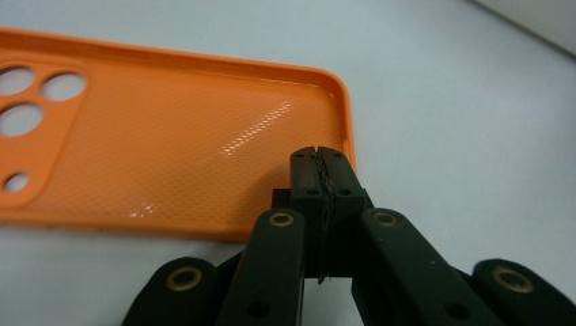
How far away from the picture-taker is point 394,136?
0.436 feet

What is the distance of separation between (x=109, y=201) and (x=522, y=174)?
17.1 centimetres

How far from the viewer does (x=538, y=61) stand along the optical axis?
6.77 inches

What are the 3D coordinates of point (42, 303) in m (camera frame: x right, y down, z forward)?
(-0.073, 0.042, 0.088)

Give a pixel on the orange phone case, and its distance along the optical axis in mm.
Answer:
[170,146], 116 mm

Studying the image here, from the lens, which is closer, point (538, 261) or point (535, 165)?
point (538, 261)

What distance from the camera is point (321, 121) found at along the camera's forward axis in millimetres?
131

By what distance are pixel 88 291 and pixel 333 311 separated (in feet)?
0.25

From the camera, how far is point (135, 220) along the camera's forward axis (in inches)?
3.92

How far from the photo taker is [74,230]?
0.10 metres

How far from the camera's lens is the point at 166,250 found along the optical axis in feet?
0.32

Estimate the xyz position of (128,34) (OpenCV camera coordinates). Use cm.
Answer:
(-7.7, -6.2, 14.2)

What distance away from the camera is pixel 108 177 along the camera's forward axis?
0.11 m

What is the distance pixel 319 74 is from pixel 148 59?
7.7 centimetres

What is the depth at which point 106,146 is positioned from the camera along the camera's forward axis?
0.11 metres

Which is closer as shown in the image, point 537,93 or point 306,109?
point 306,109

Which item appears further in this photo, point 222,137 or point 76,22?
point 76,22

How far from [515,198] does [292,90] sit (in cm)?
10.8
